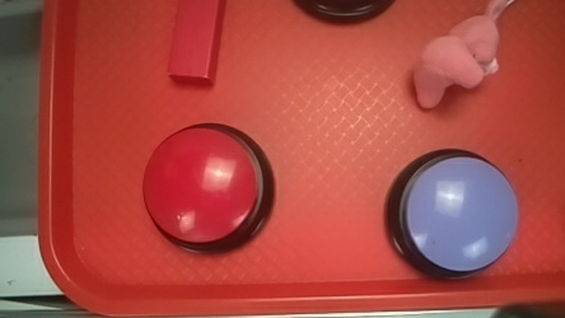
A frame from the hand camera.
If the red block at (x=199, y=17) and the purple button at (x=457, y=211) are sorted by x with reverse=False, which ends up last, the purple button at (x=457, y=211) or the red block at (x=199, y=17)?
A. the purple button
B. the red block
A
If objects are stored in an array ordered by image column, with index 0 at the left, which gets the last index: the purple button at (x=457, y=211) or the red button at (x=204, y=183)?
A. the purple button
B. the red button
A
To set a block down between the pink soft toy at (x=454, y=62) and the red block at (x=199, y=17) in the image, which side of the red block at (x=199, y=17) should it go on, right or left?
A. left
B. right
B
